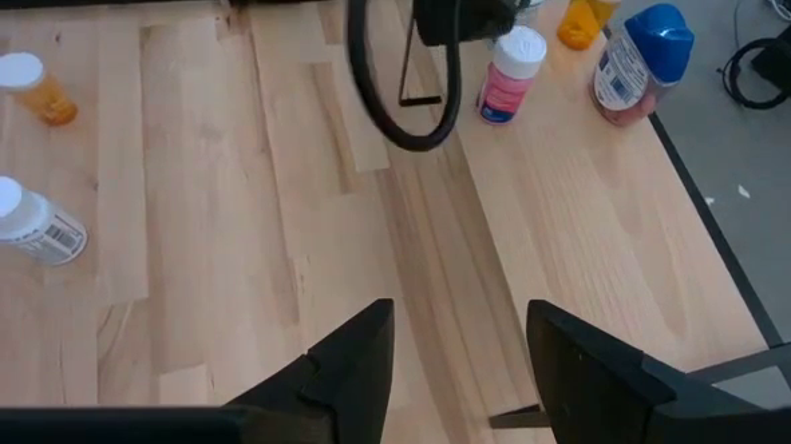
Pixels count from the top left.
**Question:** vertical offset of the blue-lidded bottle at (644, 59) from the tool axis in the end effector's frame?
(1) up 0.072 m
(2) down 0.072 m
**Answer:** 1

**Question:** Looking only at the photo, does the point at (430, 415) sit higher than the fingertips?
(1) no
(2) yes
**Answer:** 1

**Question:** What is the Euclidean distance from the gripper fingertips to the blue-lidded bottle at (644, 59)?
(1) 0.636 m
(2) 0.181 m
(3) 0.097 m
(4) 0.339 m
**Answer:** 4

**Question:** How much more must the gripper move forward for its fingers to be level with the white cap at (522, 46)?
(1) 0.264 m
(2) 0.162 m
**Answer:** 1

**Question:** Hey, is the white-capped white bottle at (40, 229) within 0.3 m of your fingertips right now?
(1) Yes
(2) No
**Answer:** 2

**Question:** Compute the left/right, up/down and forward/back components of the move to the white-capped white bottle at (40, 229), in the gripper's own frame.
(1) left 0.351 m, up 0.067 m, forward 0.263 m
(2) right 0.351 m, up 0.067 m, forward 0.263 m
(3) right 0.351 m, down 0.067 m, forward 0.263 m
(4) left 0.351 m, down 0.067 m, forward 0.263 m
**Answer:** 4

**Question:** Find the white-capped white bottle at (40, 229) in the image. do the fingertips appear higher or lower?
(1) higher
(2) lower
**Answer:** 2

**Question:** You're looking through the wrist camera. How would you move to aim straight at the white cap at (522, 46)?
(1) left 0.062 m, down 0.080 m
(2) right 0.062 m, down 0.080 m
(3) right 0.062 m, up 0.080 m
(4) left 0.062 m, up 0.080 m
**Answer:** 3

